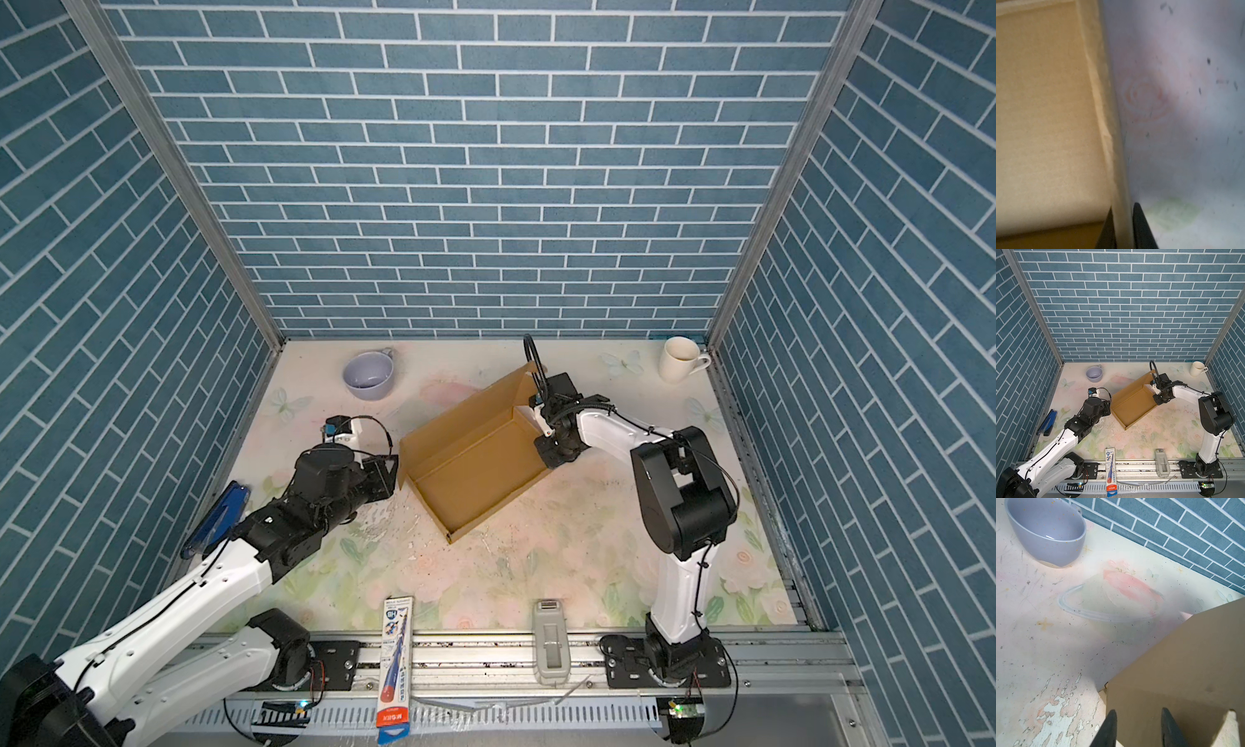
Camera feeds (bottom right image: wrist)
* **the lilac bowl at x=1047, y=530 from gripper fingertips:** 39.1 centimeters
